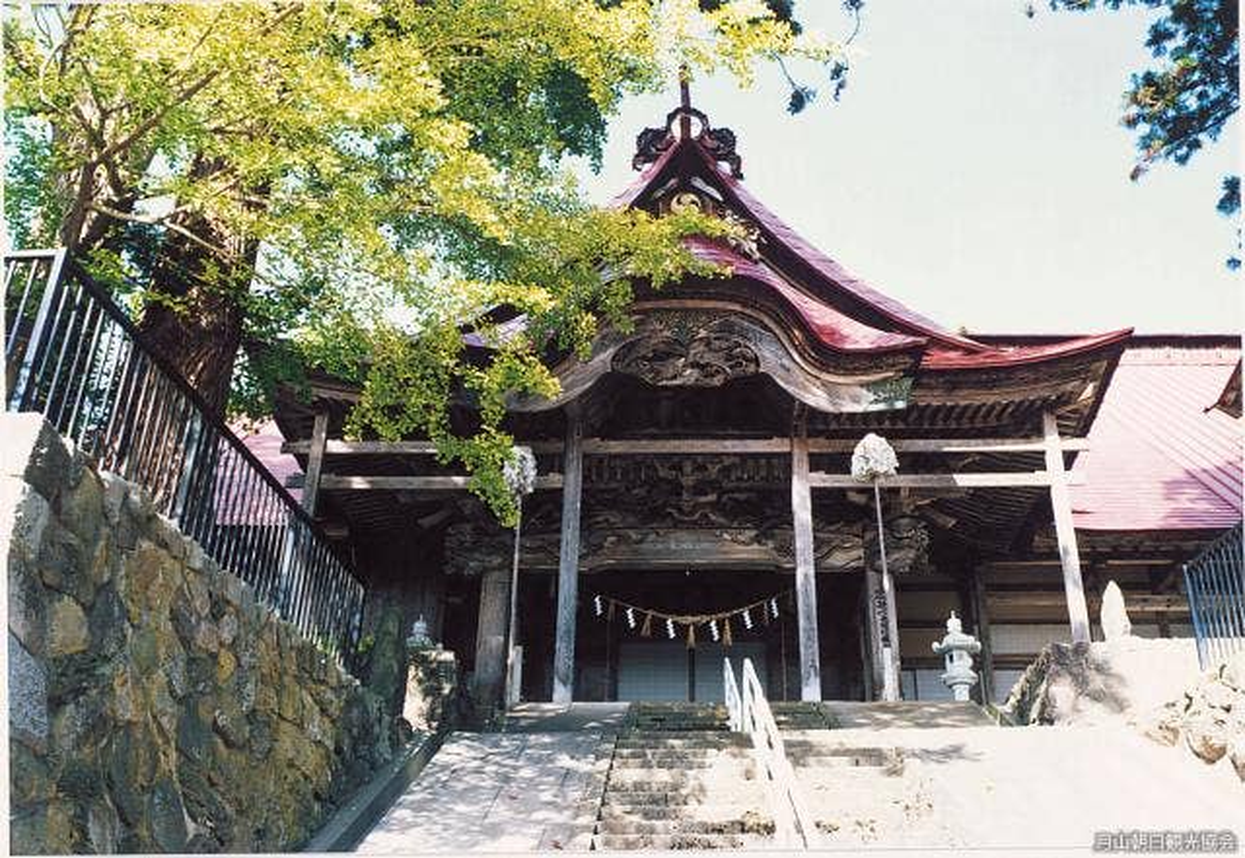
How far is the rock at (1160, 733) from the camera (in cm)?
745.7
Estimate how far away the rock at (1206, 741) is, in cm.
686.7
